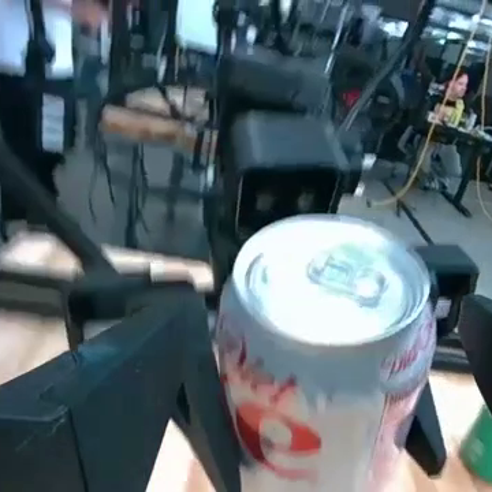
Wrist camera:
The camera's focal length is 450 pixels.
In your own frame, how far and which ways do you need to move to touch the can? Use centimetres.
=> Left: 0.3 centimeters / down: 0.8 centimeters / back: 0.5 centimeters.
